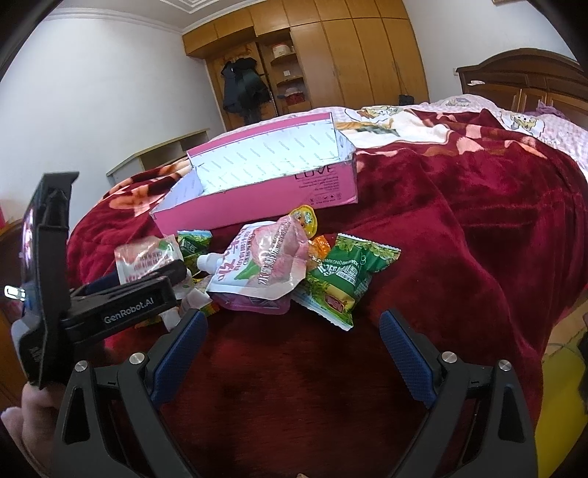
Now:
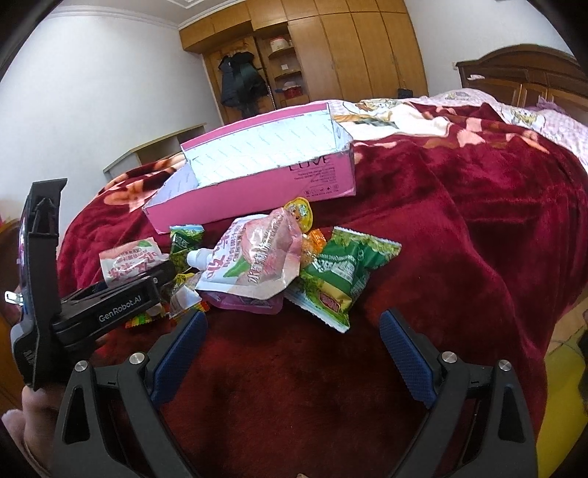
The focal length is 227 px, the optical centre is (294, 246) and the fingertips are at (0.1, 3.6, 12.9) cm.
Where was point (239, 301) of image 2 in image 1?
[248, 302]
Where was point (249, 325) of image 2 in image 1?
[258, 325]
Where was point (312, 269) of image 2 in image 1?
[318, 273]
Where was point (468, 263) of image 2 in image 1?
[464, 267]
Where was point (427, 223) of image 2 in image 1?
[425, 230]
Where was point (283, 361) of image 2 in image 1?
[290, 360]
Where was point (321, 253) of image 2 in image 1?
[325, 258]
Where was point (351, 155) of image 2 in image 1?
[354, 164]
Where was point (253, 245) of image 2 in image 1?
[262, 250]
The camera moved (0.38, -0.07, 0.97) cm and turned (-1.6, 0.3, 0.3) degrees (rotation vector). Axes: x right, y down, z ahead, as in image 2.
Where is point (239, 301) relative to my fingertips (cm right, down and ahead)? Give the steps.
Same point in image 1: (248, 302)
Lens distortion: small
Corrected for the turn = (248, 302) rotated by (1.6, -0.3, -0.3) degrees = (247, 296)
Shift in x = 247 - 239 = 8 px, too small to triangulate
Depth by eye ≈ 13.5 cm
Right of the camera ≈ -3.4 cm
Down from the camera ≈ 3.4 cm
From the fingertips = (right, down, depth) - fingertips = (-3.4, 3.4, 13.5) - (0.1, 3.6, 12.9) = (-3.5, -0.2, 0.6) cm
Between the fingers? maybe
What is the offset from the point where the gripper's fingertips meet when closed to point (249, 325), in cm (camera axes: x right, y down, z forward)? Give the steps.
Same point in image 1: (258, 325)
Lens distortion: small
Corrected for the turn = (258, 325) rotated by (1.6, -0.3, -0.3) degrees = (258, 318)
Shift in x = 258 - 249 = 9 px, too small to triangulate
Depth by eye ≈ 14.1 cm
Right of the camera ≈ -3.0 cm
Down from the camera ≈ 5.2 cm
From the fingertips = (right, down, depth) - fingertips = (-3.0, 5.2, 14.1) - (0.1, 3.6, 12.9) = (-3.1, 1.6, 1.2) cm
Between the fingers? maybe
